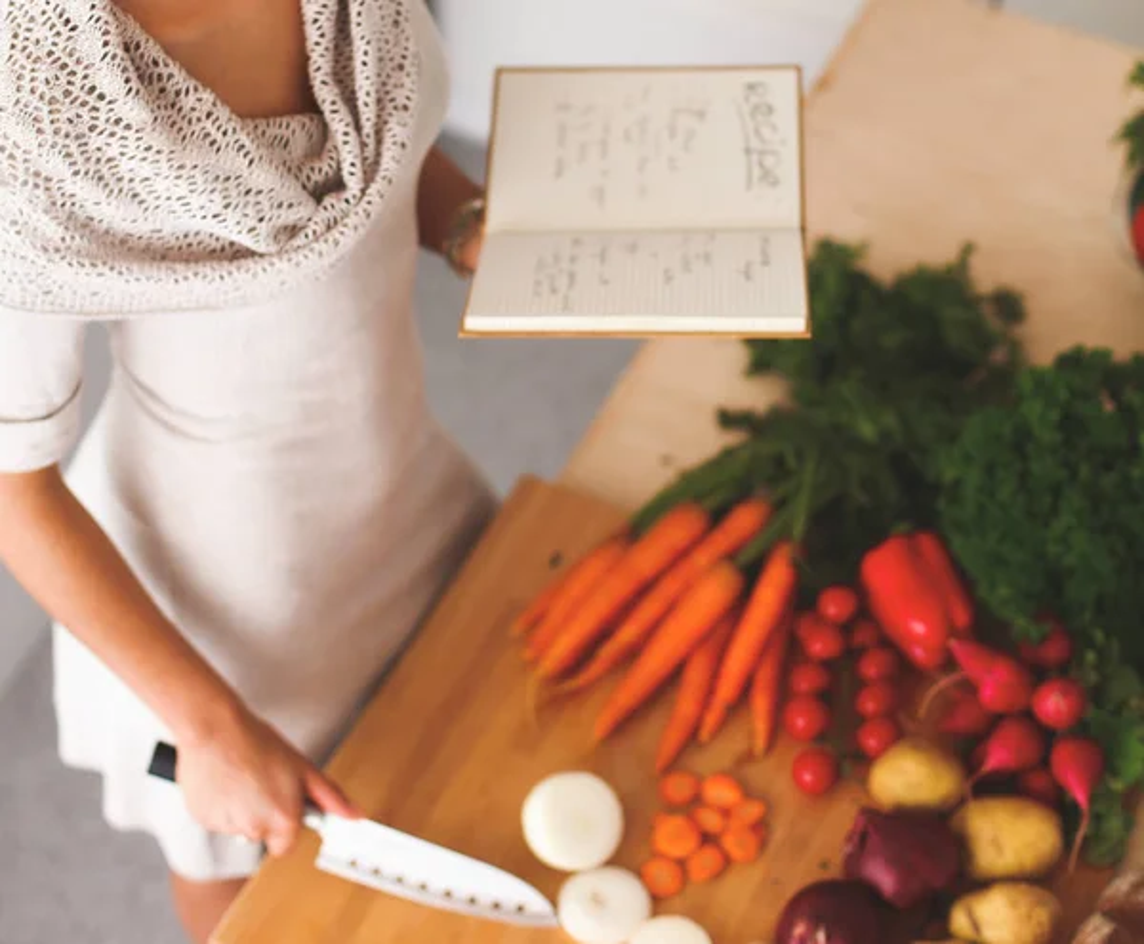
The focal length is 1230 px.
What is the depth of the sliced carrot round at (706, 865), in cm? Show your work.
Edge pixels: (687, 879), (722, 850)
Physical size ≈ 3.4 cm
Size in pixels = √((722 - 687)² + (879 - 850)²) = 45 px
Depth = focal length × physical size / size in pixels = 1230 × 3.4 / 45 = 92.9 cm
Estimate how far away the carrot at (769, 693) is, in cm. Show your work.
Edge pixels: (783, 619), (759, 756)
Physical size ≈ 11.2 cm
Size in pixels = √((783 - 759)² + (756 - 619)²) = 139 px
Depth = focal length × physical size / size in pixels = 1230 × 11.2 / 139 = 99.1 cm
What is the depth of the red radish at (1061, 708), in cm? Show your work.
Edge pixels: (1031, 704), (1085, 704)
Physical size ≈ 4.1 cm
Size in pixels = 1085 - 1031 = 54 px
Depth = focal length × physical size / size in pixels = 1230 × 4.1 / 54 = 93.4 cm
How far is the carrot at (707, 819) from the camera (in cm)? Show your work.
Edge pixels: (694, 819), (727, 819)
Physical size ≈ 2.5 cm
Size in pixels = 727 - 694 = 33 px
Depth = focal length × physical size / size in pixels = 1230 × 2.5 / 33 = 93.2 cm
